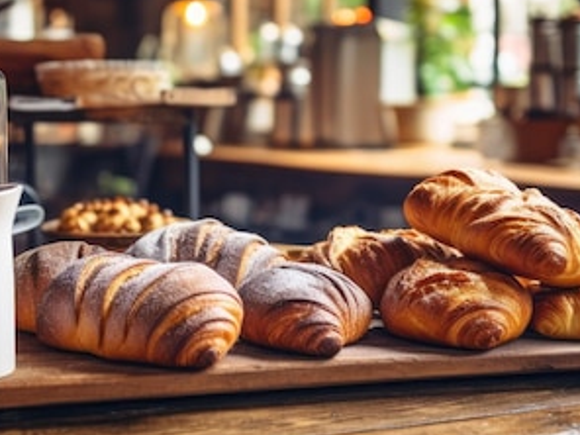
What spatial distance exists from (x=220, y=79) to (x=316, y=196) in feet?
6.49

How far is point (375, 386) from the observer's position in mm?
1146

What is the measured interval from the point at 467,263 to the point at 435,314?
0.10m

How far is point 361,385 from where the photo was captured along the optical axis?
114cm

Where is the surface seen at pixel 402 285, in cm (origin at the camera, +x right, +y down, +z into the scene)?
(13, 8, 121)

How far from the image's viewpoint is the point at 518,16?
489cm

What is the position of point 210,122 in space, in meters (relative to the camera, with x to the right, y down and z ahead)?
(-0.44, -0.53, 5.91)

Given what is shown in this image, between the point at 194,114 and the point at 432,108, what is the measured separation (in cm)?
240

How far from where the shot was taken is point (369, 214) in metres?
3.96

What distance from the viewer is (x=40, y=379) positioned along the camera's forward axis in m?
1.03

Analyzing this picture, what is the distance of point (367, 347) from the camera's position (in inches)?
46.5

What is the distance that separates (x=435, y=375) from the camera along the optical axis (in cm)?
114

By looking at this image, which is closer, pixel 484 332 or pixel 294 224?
pixel 484 332

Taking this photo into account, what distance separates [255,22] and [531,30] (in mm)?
3658

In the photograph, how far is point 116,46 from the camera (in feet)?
28.3

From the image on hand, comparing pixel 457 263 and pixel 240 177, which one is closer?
pixel 457 263

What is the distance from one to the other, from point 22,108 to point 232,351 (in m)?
1.43

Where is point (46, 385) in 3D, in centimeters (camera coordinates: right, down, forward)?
(-23, 16, 102)

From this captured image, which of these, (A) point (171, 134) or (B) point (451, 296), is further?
(A) point (171, 134)

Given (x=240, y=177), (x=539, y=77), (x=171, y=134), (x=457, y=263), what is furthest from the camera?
(x=171, y=134)

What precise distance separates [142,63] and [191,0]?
244 cm

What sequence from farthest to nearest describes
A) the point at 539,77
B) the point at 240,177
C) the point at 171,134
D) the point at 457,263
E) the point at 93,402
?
the point at 171,134 > the point at 240,177 > the point at 539,77 > the point at 457,263 > the point at 93,402

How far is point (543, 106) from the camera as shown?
388 cm
